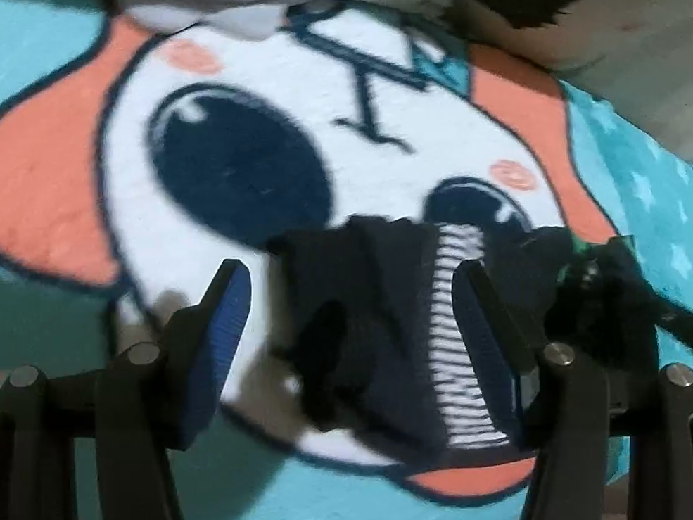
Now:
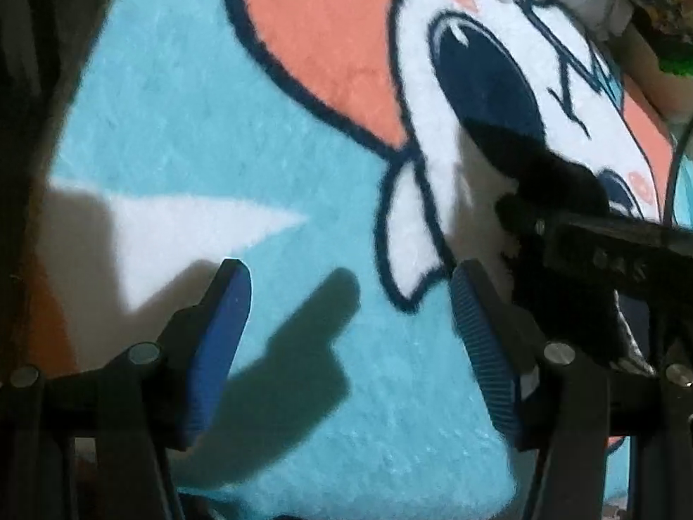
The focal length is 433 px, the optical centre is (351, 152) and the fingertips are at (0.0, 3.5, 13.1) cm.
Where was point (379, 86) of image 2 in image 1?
[84, 224]
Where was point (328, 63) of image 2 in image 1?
[29, 223]
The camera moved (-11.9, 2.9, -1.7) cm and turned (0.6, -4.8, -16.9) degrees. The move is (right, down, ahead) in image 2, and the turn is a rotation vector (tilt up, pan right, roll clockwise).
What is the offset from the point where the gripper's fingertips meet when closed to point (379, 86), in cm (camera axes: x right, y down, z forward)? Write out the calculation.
Match in image 1: (84, 224)
Lens distortion: too large to triangulate
Estimated depth ~ 19.1 cm
Right of the camera = (x - centre x) * depth / focal length = (379 - 351) * 19.1 / 433 = 1.2 cm
Down from the camera = (y - centre y) * depth / focal length = (86 - 152) * 19.1 / 433 = -2.9 cm
From the fingertips = (right, down, depth) - fingertips = (1.2, -2.9, 19.1) - (0.0, 3.5, 13.1) = (1.2, -6.4, 6.0) cm
Between the fingers? no
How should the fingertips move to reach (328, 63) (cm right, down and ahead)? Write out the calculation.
Match in image 1: (29, 223)
Lens distortion: too large to triangulate
Estimated depth ~ 17.8 cm
Right of the camera = (x - centre x) * depth / focal length = (328 - 351) * 17.8 / 433 = -0.9 cm
Down from the camera = (y - centre y) * depth / focal length = (63 - 152) * 17.8 / 433 = -3.7 cm
From the fingertips = (right, down, depth) - fingertips = (-0.9, -3.7, 17.8) - (0.0, 3.5, 13.1) = (-0.9, -7.2, 4.7) cm
Between the fingers? no
